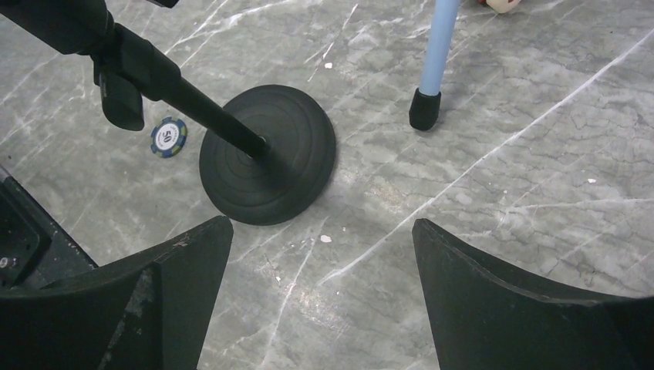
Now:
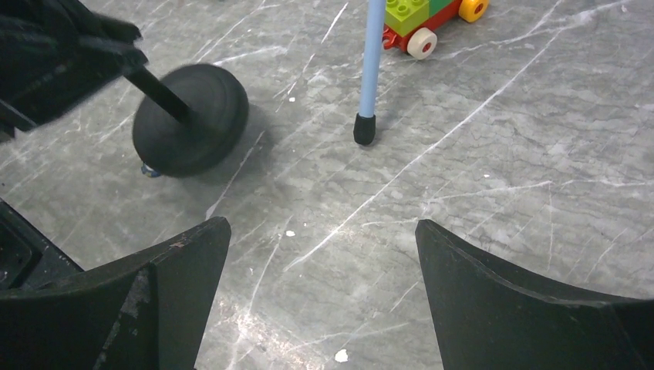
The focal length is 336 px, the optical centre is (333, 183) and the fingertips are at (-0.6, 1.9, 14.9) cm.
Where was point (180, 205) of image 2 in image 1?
[195, 194]
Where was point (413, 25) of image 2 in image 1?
out of view
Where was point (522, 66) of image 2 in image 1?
out of view
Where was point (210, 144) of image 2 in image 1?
[224, 125]
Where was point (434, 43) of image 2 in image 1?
out of view
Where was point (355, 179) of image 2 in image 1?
[409, 175]
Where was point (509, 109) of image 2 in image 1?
[631, 87]
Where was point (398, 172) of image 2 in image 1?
[466, 168]
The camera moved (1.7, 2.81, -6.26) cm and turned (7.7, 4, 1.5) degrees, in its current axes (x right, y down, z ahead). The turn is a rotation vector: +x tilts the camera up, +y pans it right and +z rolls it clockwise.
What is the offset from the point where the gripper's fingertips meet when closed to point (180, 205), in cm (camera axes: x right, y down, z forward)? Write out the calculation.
In image 1: (195, 194)
Lens distortion: small
With the camera's turn undone = (195, 194) rotated by (-7.7, -4, -1.5) degrees = (165, 245)
Shift in y = 245 - 205 = 40 px
Pixels from centre = 245 - 183 = 62 px
Depth = (focal length * move down - pixels from centre * move ahead) / shift = (336 * 2.81 - 62 * (-6.26)) / 40 = (944.16 - (-388.12)) / 40 = 1332.28 / 40 = 33.3 cm
Right of the camera = (x - centre x) * depth / focal length = (180 - 333) * 33.3 / 336 = -15.2 cm
Down from the camera = (y - centre y) * depth / focal length = (205 - 183) * 33.3 / 336 = 2.2 cm
Offset = (right, down, depth) - fingertips = (-15.2, 2.2, 33.3) - (-0.6, 1.9, 14.9) = (-14.6, 0.3, 18.4) cm
Between the fingers? no
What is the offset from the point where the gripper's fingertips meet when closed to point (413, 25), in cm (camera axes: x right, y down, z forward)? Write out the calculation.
In image 1: out of view, so can't triangulate
Depth ≈ 30.4 cm
Right of the camera ≈ 7.4 cm
Down from the camera ≈ -14.5 cm
Offset = (right, down, depth) - fingertips = (7.4, -14.5, 30.4) - (-0.6, 1.9, 14.9) = (8.0, -16.4, 15.5) cm
Between the fingers? no
